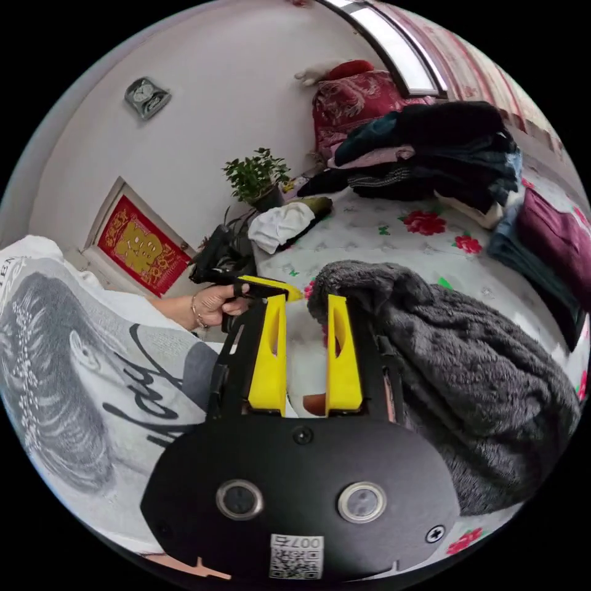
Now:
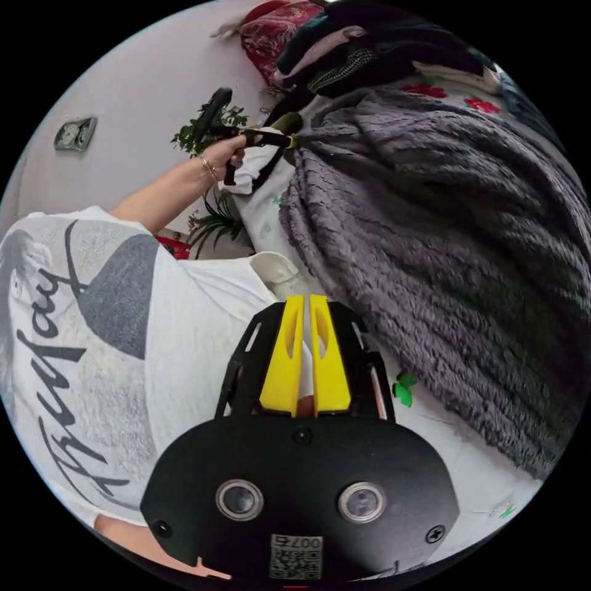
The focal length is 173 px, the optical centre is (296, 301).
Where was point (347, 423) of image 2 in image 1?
on the gripper
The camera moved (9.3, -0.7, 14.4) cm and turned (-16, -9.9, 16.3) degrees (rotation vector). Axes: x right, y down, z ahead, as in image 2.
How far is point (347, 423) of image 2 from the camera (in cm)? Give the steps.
Same point in image 1: it moves with the camera, so can't triangulate
Depth ~ 4.6 cm
